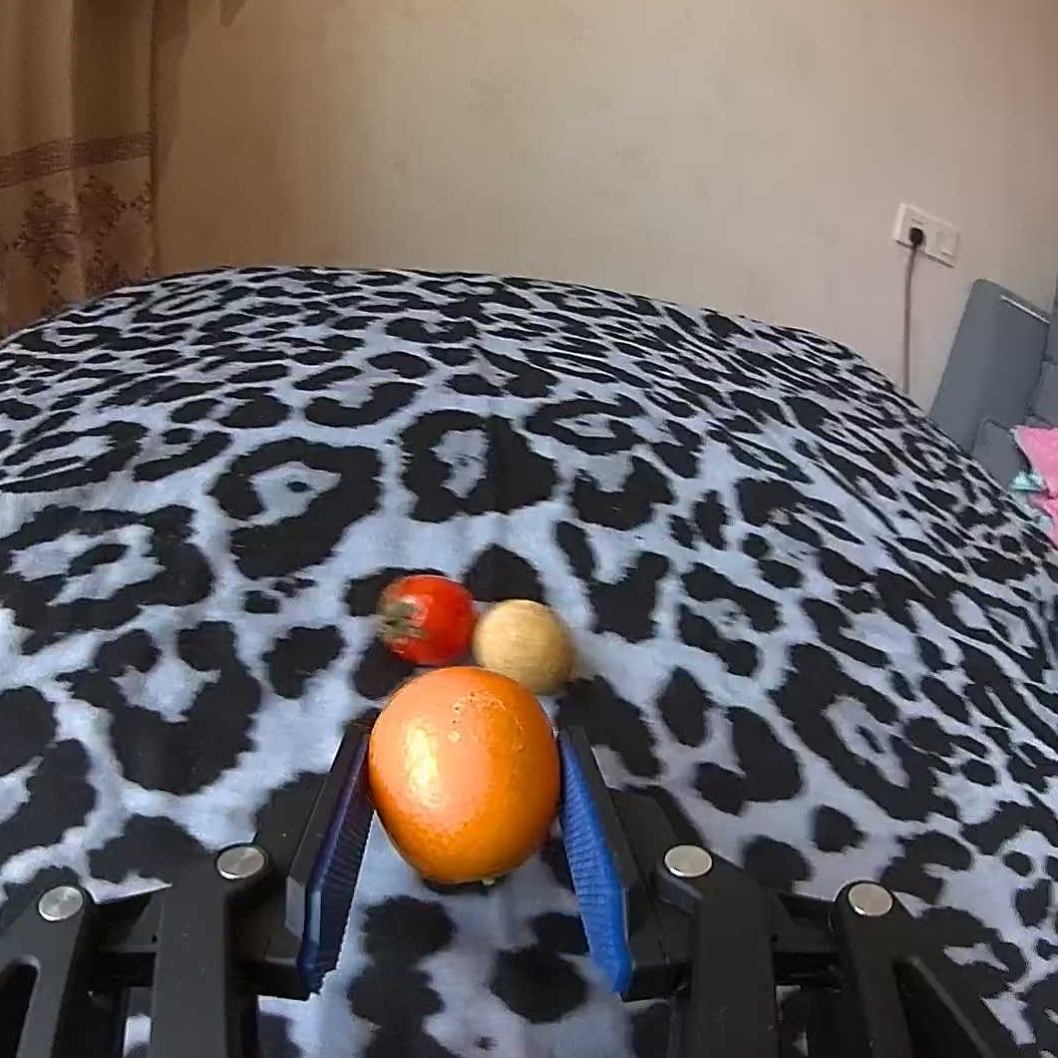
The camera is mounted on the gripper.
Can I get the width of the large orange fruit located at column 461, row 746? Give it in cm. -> approx. 3.4 centimeters
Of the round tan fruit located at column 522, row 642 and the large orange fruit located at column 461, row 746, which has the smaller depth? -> the large orange fruit
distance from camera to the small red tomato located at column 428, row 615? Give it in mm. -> approx. 171 millimeters
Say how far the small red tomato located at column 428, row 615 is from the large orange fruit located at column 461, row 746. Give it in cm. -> approx. 7.3 centimeters
